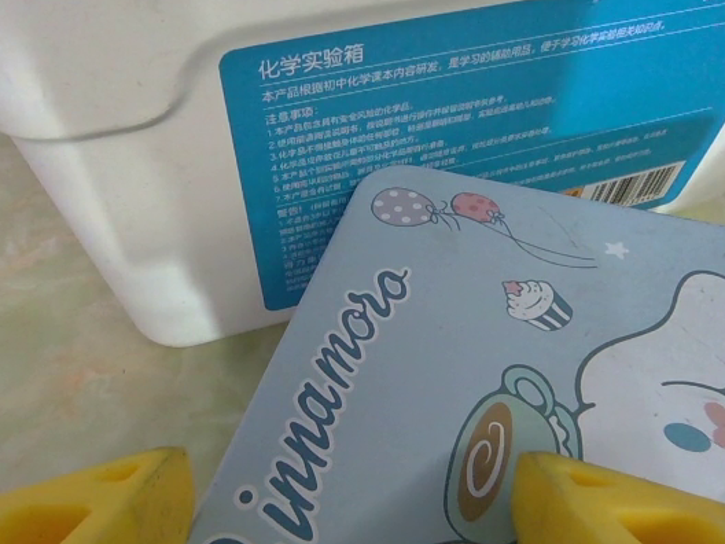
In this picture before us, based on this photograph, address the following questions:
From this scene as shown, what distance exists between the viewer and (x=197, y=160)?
13.5 centimetres

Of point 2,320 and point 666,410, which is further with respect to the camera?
point 2,320

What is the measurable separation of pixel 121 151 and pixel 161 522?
0.280ft

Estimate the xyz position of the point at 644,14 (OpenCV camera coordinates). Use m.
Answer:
(0.080, -0.073, 0.154)

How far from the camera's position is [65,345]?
20.6 cm

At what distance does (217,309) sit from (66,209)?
0.061 meters

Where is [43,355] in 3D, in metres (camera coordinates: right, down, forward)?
(-0.123, 0.032, 0.203)

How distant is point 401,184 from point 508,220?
31mm

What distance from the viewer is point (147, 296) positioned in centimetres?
16.9

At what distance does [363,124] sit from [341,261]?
40 millimetres

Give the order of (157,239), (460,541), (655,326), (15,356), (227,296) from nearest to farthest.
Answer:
1. (460,541)
2. (655,326)
3. (157,239)
4. (227,296)
5. (15,356)

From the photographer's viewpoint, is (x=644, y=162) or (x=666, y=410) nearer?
(x=666, y=410)

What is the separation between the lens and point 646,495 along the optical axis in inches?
2.93

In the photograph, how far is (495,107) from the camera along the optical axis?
0.523 ft

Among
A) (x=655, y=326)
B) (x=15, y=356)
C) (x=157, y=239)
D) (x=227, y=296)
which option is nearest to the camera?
(x=655, y=326)

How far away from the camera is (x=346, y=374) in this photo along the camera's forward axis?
0.368ft

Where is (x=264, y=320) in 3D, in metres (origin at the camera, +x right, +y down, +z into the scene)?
(-0.036, 0.018, 0.198)

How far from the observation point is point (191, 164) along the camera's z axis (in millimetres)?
136

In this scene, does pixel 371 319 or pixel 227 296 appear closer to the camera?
pixel 371 319

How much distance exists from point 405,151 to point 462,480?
0.313ft

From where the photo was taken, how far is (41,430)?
0.596 ft

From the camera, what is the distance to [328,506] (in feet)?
0.311

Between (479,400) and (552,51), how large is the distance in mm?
102
